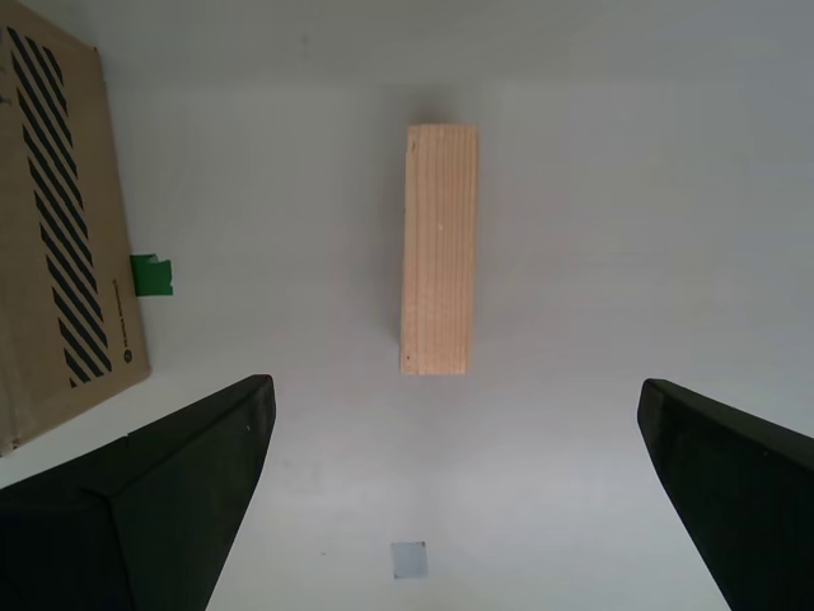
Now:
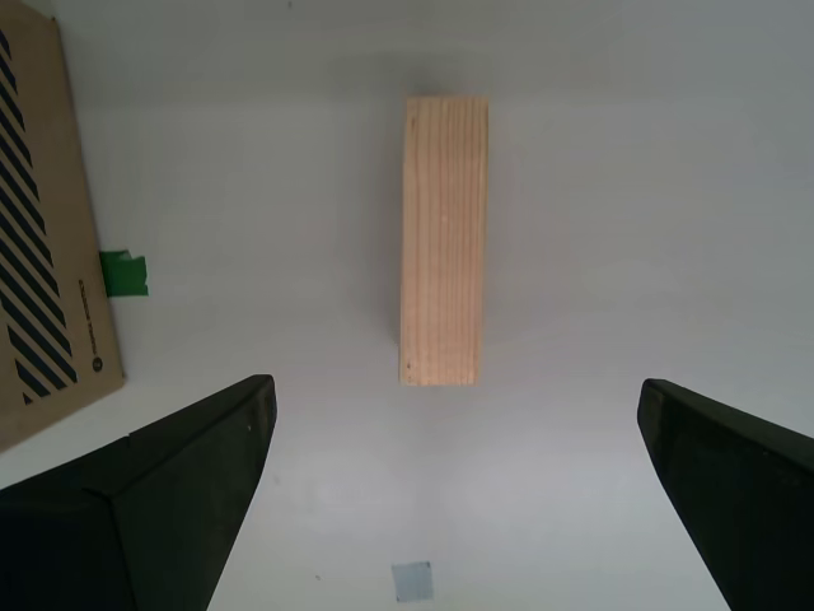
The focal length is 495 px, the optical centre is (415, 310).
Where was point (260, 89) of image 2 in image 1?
[278, 114]
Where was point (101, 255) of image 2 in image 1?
[131, 258]
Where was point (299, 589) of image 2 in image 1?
[306, 569]
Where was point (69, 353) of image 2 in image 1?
[105, 344]
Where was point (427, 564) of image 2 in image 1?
[423, 543]
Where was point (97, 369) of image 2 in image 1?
[127, 360]
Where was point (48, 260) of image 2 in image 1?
[90, 261]
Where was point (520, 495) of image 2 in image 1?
[509, 481]
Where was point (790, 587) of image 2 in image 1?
on the gripper
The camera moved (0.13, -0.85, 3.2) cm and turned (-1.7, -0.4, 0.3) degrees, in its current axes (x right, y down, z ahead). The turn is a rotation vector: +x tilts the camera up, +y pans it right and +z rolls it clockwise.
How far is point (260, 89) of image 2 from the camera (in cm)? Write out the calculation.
In image 1: (278, 114)
Lens distortion: small
Without the rotation = (278, 114) rotated by (1.7, 0.4, -0.3) degrees = (279, 98)
Parallax in x = 279 - 260 = 19 px
Pixels from centre = 279 - 415 = -136 px
Depth = (focal length * move right - pixels from centre * move ahead) / parallax = (495 * 0.13 - (-136) * 3.2) / 19 = (64.35 - (-435.2)) / 19 = 499.55 / 19 = 26.3 cm
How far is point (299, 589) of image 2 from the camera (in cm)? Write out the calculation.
In image 1: (306, 569)
Lens distortion: small
Without the rotation = (306, 569) rotated by (1.7, 0.4, -0.3) degrees = (313, 551)
Parallax in y = 551 - 589 = -38 px
Pixels from centre = 551 - 310 = 241 px
Depth = (focal length * move down - pixels from centre * move ahead) / parallax = (495 * (-0.85) - 241 * 3.2) / (-38) = (-420.75 - 771.2) / (-38) = -1191.95 / (-38) = 31.4 cm
